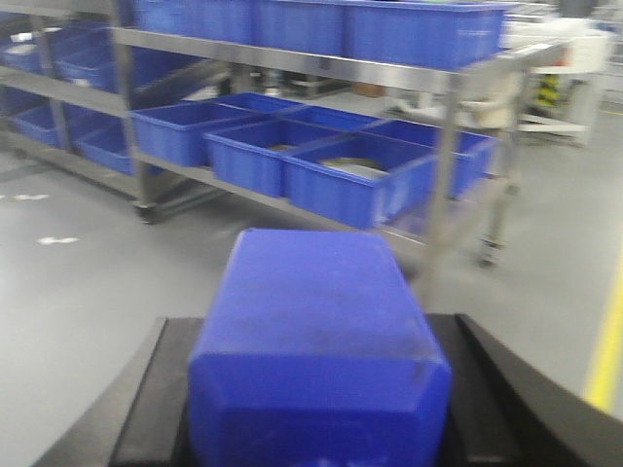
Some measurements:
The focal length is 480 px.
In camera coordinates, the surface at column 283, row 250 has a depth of 11 cm.
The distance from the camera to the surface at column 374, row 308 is 9 cm.
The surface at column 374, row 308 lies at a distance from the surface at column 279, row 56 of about 149 cm.
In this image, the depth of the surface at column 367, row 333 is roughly 8 cm.
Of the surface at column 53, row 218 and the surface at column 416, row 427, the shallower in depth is the surface at column 416, row 427.
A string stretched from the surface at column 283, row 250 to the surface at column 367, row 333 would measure 4 cm.
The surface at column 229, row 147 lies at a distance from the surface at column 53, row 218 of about 128 cm.
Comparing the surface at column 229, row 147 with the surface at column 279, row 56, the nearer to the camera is the surface at column 279, row 56.
